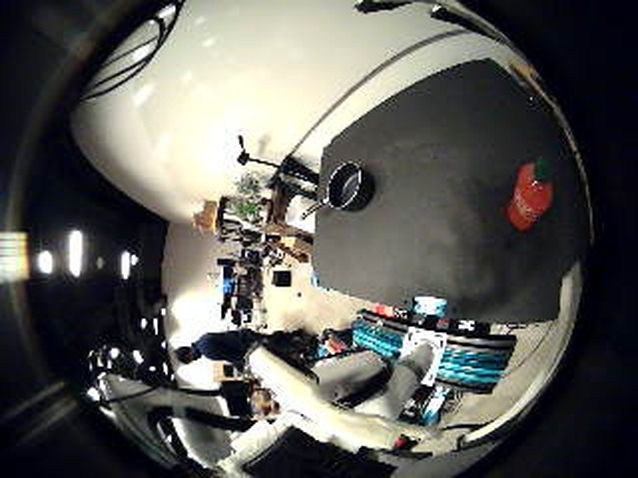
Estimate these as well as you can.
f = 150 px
> Can you tell how far the surface at [449, 269] is from the camera (centimetres)?
It's about 29.3 cm away.
> Seen from the camera, which is farther off, the surface at [411, 245] or the black container @ [345, 188]?
The black container @ [345, 188] is the more distant one.
> How far back is the surface at [276, 186] relative to the surface at [367, 198], as seen by the camera (centimetres)?
by 92.6 cm
> Which is farther away in this picture, the surface at [318, 166] or the surface at [214, 180]?
Looks like the surface at [214, 180].
> Please determine how far apart the black container @ [345, 188] and the surface at [318, 166] are. In centimetres, please.
Looks like 67.4 cm.
